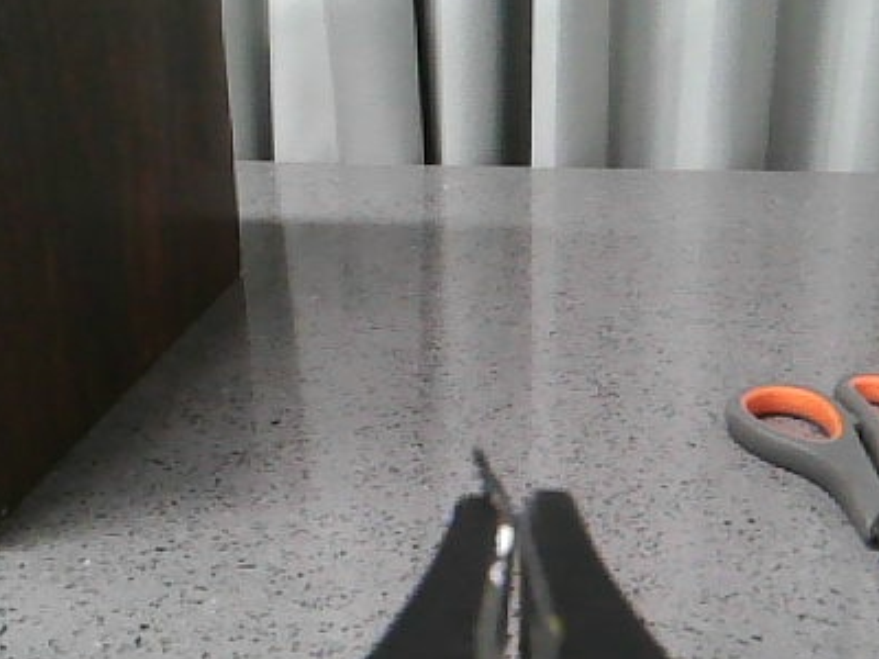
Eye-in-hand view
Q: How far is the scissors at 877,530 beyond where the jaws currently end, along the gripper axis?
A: 16.3 cm
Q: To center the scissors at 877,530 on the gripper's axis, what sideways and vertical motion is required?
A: 10.3 cm to the right / 10.5 cm down
